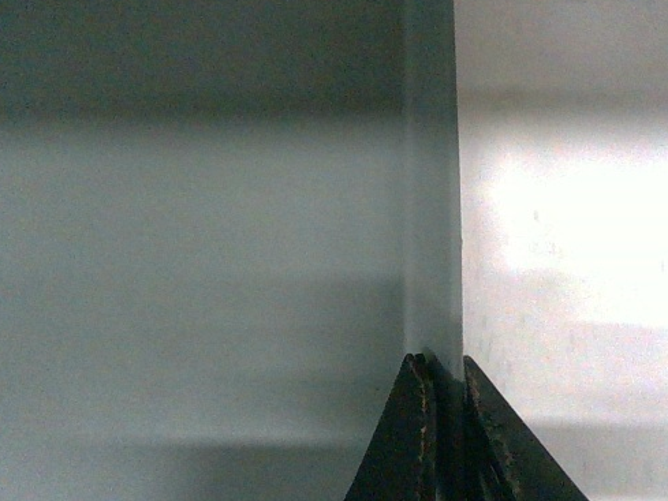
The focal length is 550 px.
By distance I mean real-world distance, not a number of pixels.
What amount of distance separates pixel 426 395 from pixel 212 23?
0.093 metres

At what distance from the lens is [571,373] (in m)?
0.104

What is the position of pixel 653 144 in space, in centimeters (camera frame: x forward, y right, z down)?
(11.2, 6.9, -2.3)

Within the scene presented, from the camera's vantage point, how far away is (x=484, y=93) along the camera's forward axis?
116mm

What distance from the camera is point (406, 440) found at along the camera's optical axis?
75mm

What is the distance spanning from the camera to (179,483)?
107 mm

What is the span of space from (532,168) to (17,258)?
0.360 feet

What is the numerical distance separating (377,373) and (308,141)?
5.0cm

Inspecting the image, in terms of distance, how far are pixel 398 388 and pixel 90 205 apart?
0.077m

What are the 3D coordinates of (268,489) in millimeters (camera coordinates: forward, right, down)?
(104, -12, 45)

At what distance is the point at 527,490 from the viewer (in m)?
0.066

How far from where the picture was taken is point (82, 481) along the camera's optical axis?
0.108m

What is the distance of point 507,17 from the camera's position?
120 millimetres

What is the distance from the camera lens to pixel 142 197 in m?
0.119

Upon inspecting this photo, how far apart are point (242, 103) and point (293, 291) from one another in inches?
1.67

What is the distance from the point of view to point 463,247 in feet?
0.357

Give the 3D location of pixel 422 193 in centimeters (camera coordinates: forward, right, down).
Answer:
(11.2, 1.8, -1.2)

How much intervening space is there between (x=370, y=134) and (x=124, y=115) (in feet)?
0.176
